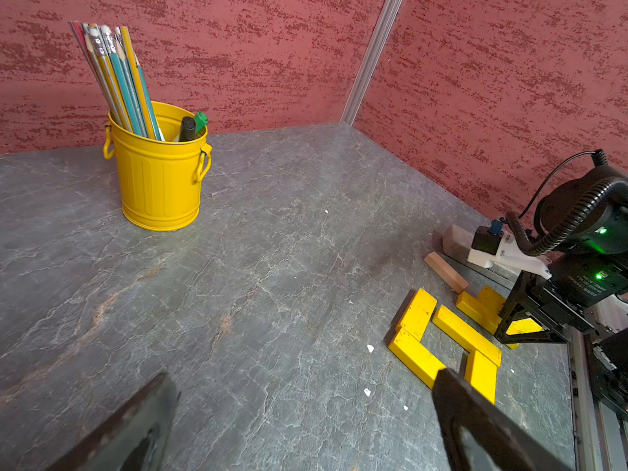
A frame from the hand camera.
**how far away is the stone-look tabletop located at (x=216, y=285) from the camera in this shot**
Roughly 306 mm from the viewpoint.

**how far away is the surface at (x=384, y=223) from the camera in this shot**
Roughly 533 mm from the viewpoint.

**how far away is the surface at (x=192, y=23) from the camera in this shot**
Roughly 409 mm from the viewpoint.

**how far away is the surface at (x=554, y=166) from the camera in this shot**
Roughly 654 mm from the viewpoint.

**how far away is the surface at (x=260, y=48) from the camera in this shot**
Roughly 523 mm from the viewpoint.

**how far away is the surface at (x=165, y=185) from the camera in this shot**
Roughly 292 mm from the viewpoint.

